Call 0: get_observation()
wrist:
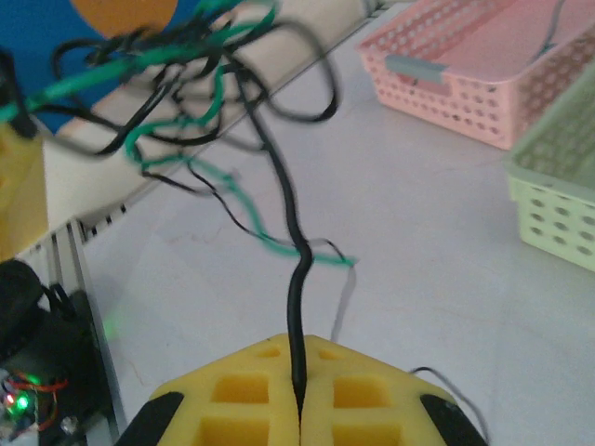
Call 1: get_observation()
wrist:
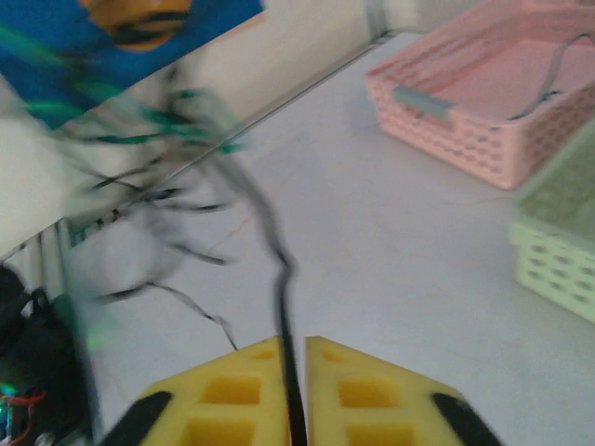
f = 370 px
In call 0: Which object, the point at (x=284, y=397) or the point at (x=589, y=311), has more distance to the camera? point at (x=589, y=311)
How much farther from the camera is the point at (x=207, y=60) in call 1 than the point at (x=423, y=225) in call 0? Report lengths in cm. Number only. 30.6
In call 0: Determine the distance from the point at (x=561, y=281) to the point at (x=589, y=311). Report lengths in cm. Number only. 2.5
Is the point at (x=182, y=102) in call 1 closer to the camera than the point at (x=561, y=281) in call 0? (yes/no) no
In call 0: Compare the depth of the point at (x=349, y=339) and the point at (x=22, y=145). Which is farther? point at (x=349, y=339)
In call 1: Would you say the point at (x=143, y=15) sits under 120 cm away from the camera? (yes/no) yes
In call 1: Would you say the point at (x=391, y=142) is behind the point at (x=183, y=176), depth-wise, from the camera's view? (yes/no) no
